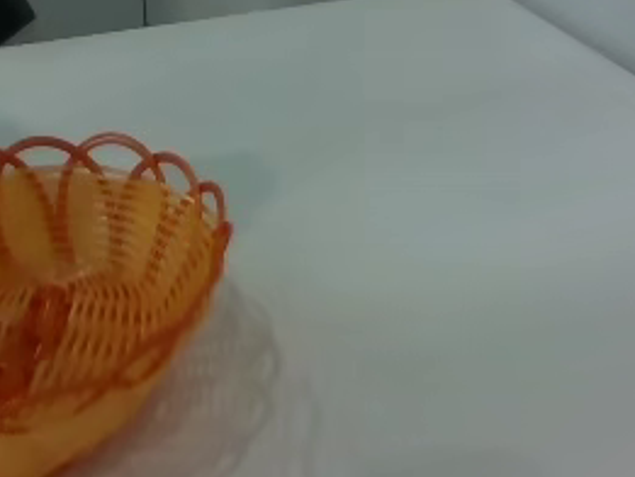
- So how far away from us is the spot at pixel [524, 57] in this picture?
- 73.3 centimeters
- what is distance of the basket at pixel [18, 320] to the camera
- 50.0 centimeters
- Is the spot at pixel [285, 81] out past 52 centimeters from the camera?
- yes
